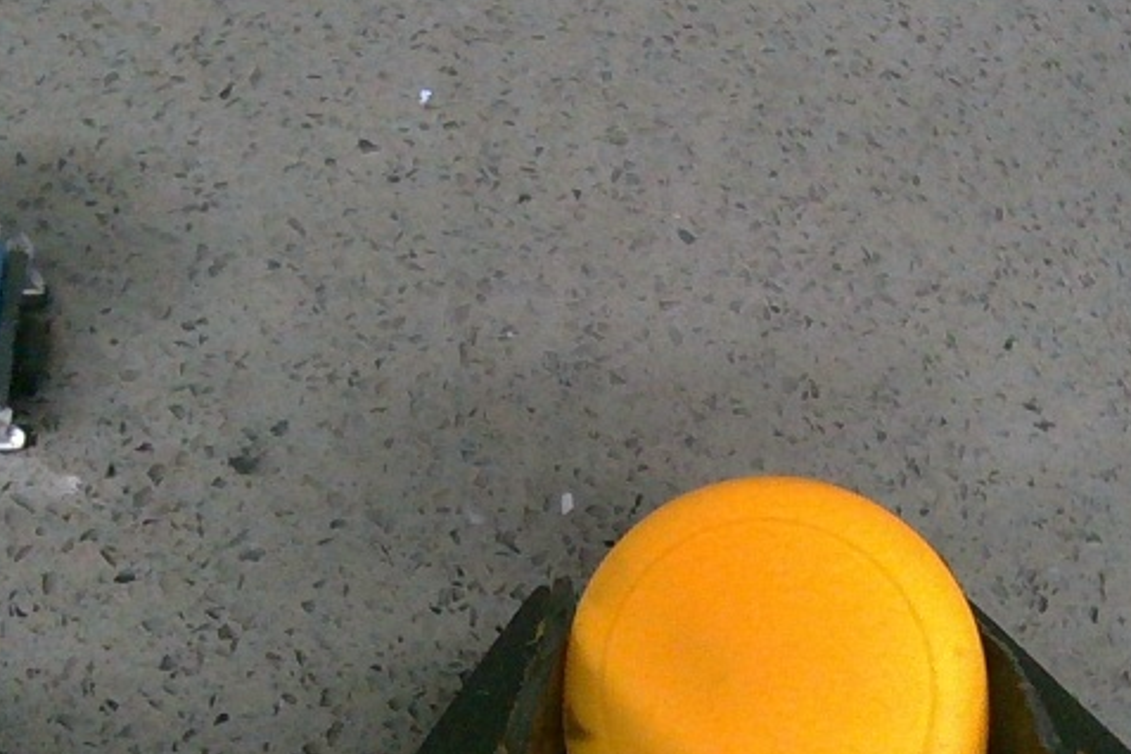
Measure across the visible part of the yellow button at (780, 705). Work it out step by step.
Actual size ≈ 3.5 cm
Edge pixels: (567, 705), (985, 705)
Apparent size = 985 − 567 = 418 px
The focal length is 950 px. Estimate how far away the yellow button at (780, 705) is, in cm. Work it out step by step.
Distance from the camera = focal length × actual size / apparent size = 950 × 3.5 / 418 = 8.0 cm
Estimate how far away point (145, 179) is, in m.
0.168
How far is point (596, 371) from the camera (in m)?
0.171
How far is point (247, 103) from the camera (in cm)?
17.9
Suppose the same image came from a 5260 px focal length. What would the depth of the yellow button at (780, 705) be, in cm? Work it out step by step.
Distance from the camera = focal length × actual size / apparent size = 5260 × 3.5 / 418 = 44.0 cm
